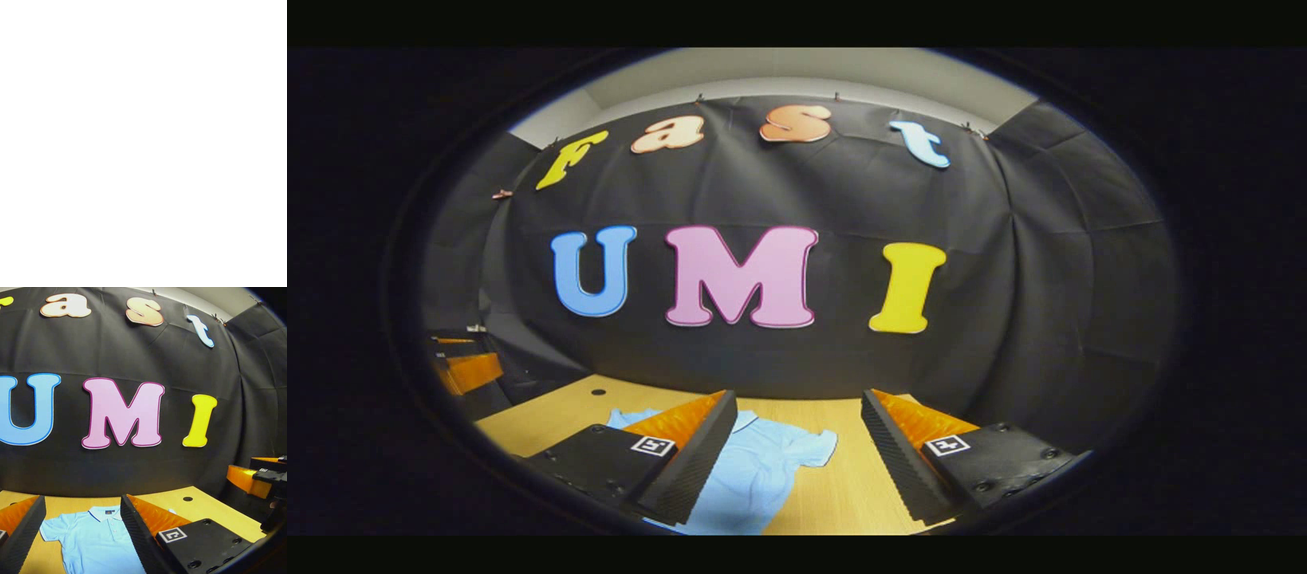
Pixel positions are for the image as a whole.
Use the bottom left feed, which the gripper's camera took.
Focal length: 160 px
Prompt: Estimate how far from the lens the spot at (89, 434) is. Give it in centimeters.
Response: The depth is 58.8 centimeters.

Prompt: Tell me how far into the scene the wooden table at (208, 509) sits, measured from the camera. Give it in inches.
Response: Roughly 24.6 inches.

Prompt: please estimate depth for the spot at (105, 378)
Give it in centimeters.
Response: Somewhere near 57.8 centimeters.

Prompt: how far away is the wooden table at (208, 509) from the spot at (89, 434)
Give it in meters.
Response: The distance is about 0.686 meters.

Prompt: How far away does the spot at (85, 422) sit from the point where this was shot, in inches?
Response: Estimated at 22.6 inches.

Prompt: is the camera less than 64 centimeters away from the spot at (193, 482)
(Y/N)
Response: N.

